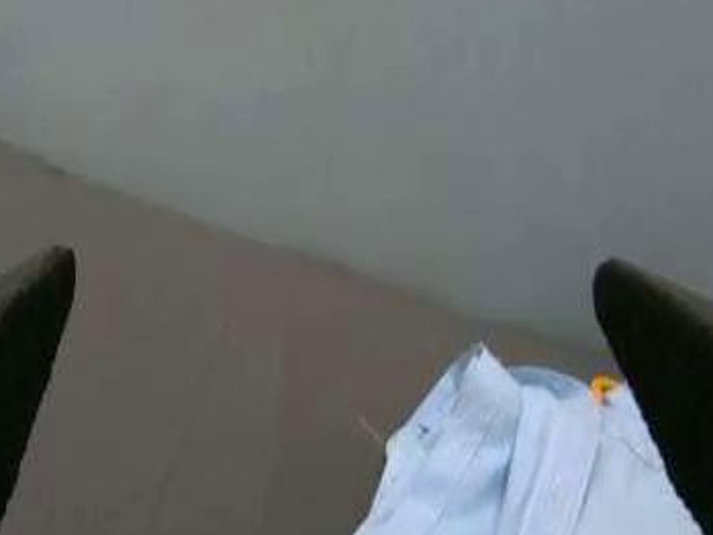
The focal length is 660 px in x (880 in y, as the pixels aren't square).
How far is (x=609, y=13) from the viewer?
728mm

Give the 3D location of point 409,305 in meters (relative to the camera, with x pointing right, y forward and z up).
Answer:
(0.054, 0.720, -0.030)

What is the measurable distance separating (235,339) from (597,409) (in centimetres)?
28.4

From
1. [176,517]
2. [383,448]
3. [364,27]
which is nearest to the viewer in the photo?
[176,517]

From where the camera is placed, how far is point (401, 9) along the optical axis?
0.726 metres

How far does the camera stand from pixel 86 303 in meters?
0.539

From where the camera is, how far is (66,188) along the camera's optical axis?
691 mm

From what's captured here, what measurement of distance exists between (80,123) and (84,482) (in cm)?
45.1

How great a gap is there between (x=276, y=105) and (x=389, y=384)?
0.296 metres

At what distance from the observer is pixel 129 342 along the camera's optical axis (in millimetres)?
520

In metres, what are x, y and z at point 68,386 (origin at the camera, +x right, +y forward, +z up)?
(-0.209, 0.461, -0.065)

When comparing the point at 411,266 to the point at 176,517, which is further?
the point at 411,266

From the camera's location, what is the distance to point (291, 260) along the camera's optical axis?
28.34 inches

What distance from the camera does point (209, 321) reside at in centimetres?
57.8

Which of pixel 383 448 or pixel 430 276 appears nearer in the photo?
pixel 383 448

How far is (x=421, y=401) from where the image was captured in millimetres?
574

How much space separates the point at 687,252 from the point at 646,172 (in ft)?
0.288

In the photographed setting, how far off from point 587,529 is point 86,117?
2.052 feet

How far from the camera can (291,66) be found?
29.17 inches

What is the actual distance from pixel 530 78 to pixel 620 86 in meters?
0.093

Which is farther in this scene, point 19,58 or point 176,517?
point 19,58

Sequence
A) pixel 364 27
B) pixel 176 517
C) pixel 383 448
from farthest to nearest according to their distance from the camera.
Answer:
pixel 364 27
pixel 383 448
pixel 176 517

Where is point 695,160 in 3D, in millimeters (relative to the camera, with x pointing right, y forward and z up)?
(362, 767, 86)
